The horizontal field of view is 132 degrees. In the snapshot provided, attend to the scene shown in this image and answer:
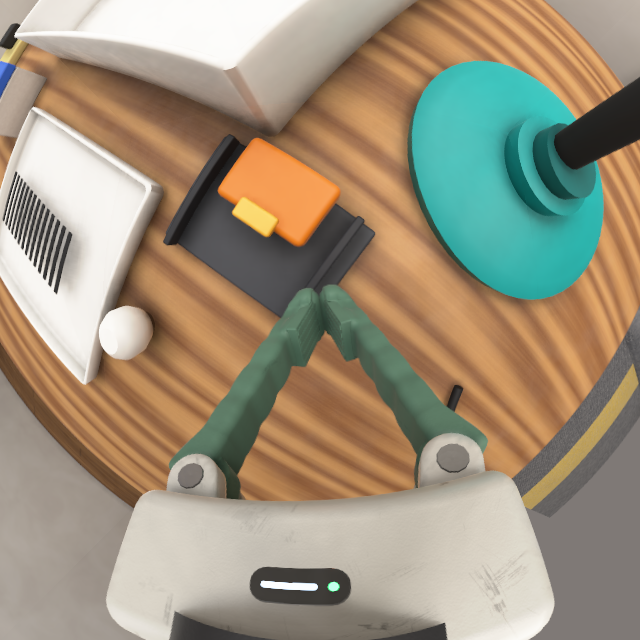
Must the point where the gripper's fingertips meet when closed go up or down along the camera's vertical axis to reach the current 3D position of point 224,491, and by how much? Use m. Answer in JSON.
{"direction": "down", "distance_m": 0.059}

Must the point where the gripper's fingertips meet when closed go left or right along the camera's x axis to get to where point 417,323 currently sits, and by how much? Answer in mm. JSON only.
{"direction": "right", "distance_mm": 99}

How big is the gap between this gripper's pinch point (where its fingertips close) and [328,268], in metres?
0.064

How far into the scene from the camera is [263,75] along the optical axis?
0.437 ft

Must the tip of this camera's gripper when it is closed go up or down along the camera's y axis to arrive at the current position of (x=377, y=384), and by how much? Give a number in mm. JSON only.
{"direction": "down", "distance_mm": 35}

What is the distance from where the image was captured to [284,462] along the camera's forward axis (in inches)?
13.10

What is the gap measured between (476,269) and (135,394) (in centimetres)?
44.6

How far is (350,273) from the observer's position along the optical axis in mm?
264

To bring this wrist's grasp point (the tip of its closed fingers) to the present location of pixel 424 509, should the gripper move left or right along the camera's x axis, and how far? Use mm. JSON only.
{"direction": "right", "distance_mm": 20}

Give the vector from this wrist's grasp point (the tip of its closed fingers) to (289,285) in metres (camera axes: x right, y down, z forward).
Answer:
(-0.030, -0.025, 0.081)

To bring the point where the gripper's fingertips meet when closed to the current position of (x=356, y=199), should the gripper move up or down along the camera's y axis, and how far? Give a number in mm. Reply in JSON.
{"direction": "up", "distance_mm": 107}

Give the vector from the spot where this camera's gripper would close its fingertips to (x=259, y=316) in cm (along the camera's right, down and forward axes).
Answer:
(-6.4, 0.4, 10.3)

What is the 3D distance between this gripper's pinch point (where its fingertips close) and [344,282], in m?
0.097

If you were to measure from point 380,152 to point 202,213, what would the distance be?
183 millimetres

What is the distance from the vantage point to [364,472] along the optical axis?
1.087 feet

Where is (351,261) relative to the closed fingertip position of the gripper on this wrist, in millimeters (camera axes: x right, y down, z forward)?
(27, -46, 72)

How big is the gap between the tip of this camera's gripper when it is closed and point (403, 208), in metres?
0.144

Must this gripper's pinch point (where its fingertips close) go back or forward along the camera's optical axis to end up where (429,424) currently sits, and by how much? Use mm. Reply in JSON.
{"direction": "back", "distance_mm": 100}

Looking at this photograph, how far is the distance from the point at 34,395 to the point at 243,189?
2.614 metres

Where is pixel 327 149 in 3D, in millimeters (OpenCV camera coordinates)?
(7, -164, 232)
